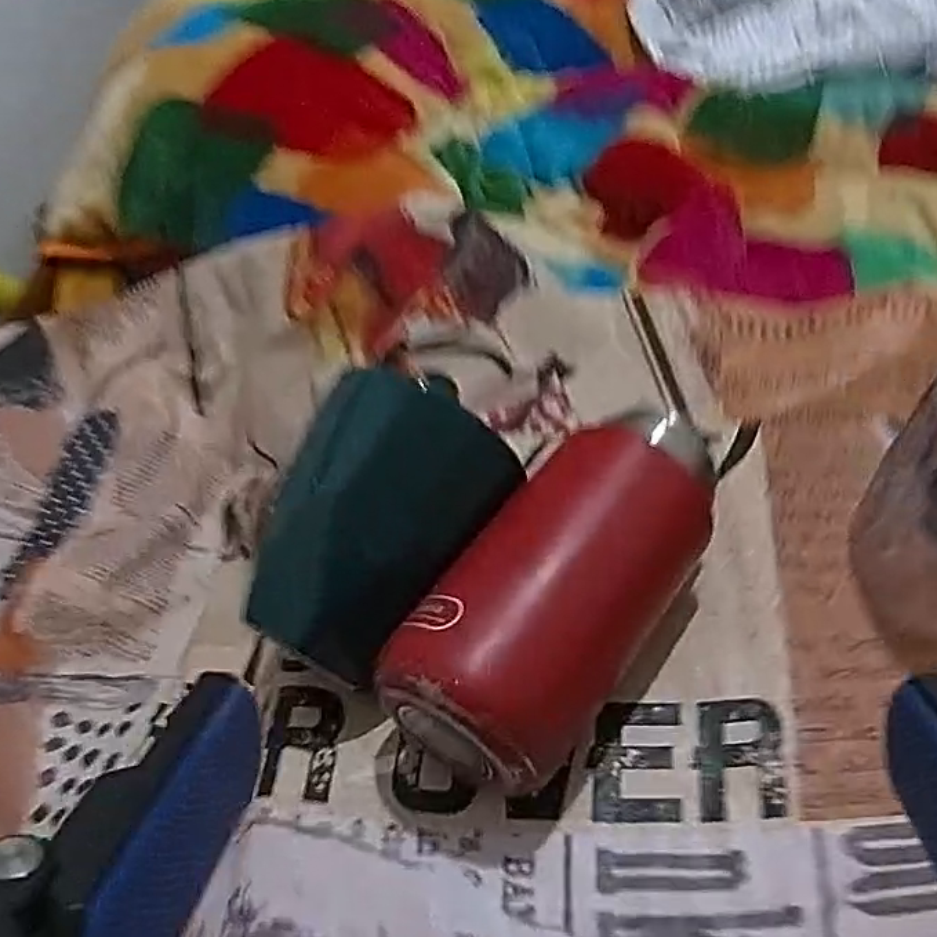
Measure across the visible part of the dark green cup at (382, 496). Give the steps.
Real size ~ 9.2 cm
Endpoints: (275, 641), (457, 395)
Size in the image = sqrt((457 - 275)**2 + (641 - 395)**2) = 306 px
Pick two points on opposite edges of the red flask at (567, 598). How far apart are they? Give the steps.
Real size ~ 5.9 cm
Endpoints: (485, 527), (636, 658)
Size in the image = sqrt((636 - 485)**2 + (658 - 527)**2) = 200 px
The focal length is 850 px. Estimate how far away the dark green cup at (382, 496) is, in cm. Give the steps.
Depth = focal length * real size / size in the image = 850 * 9.2 / 306 = 25.6 cm
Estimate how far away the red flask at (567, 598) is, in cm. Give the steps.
Depth = focal length * real size / size in the image = 850 * 5.9 / 200 = 25.1 cm
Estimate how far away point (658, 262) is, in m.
0.550
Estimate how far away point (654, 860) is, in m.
0.227
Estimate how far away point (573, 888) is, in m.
0.222
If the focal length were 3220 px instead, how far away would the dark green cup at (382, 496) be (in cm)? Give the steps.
Depth = focal length * real size / size in the image = 3220 * 9.2 / 306 = 96.8 cm
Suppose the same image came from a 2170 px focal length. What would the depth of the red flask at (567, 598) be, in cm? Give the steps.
Depth = focal length * real size / size in the image = 2170 * 5.9 / 200 = 64.0 cm
